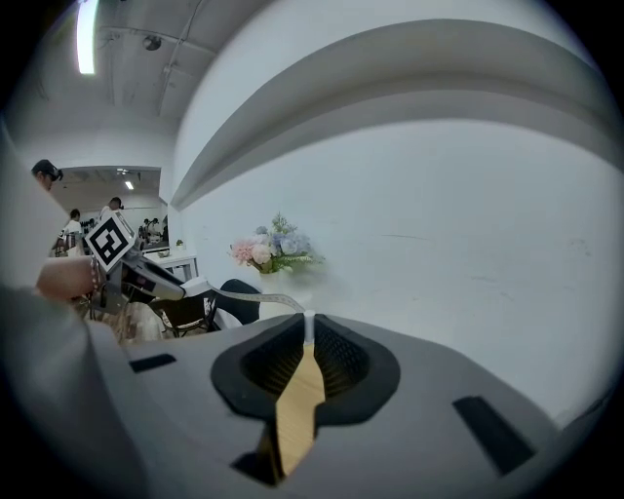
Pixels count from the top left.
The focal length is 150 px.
depth of pixel x=281, y=254
I need it in centimeters.
36.4 centimeters
Please tell me the depth of pixel x=333, y=330 as seen from the camera. I need it in centimeters.
8.2 centimeters
Which sits closer to the camera, pixel x=272, y=267 or pixel x=286, y=206, in this frame?
Pixel x=272, y=267
Estimate how far pixel x=281, y=254 lies from pixel x=333, y=330 in the physical scene. I need it in centimeters.
29.8 centimeters
the depth at pixel x=270, y=331 in centimeters?
7.9 centimeters
